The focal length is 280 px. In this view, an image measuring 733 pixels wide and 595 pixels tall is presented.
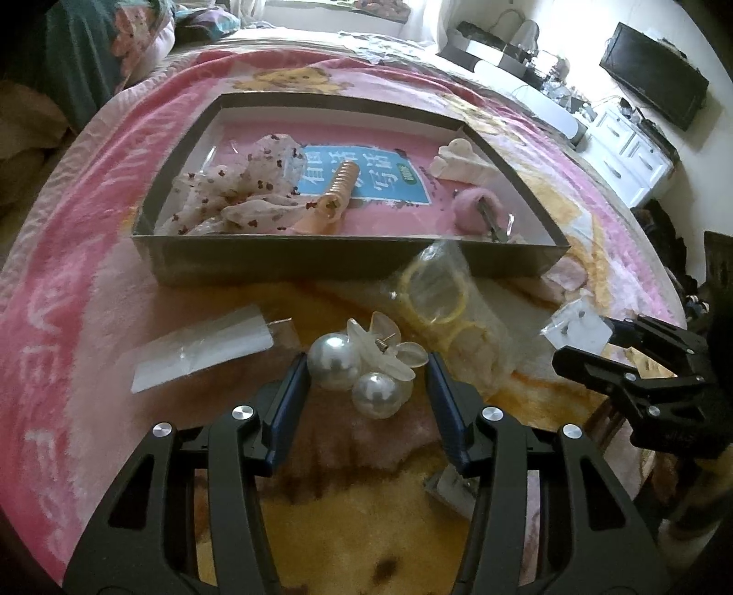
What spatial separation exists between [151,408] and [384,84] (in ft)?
1.903

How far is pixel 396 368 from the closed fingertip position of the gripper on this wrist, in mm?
28

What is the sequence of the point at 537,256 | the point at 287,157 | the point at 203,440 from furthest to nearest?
1. the point at 537,256
2. the point at 287,157
3. the point at 203,440

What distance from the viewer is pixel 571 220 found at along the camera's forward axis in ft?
1.040

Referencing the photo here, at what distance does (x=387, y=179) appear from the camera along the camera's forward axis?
22.9 centimetres

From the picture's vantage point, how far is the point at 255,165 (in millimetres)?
156

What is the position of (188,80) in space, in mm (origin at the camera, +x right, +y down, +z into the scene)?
(-296, -353, 298)

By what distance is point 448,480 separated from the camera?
0.304ft

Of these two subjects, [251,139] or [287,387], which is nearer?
[287,387]

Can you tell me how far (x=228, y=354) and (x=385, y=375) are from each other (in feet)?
0.210

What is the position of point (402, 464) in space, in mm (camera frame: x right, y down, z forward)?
(16, 79, 110)

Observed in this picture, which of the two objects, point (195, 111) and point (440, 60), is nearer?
point (195, 111)

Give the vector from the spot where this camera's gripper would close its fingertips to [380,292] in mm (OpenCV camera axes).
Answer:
(9, -34, 34)

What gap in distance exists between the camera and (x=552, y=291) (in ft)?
0.700

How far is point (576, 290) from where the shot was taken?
227 mm

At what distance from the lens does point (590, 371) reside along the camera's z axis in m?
0.109

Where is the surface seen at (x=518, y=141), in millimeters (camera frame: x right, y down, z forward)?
(313, -310, 459)

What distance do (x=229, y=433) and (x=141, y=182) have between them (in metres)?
0.235

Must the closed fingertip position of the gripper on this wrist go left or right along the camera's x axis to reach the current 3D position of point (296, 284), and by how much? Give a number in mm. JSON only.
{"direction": "left", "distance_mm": 38}

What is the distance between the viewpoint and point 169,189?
0.143 meters

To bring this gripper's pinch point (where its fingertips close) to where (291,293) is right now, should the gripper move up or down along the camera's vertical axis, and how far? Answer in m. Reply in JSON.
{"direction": "up", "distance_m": 0.034}

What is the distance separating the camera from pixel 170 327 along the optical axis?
4.77 inches

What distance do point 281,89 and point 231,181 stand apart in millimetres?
293

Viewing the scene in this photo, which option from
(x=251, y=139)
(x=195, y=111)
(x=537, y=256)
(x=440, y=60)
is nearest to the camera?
(x=537, y=256)

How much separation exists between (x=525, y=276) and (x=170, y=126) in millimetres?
404

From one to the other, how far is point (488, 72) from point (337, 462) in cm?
254.9

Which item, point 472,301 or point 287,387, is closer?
point 287,387
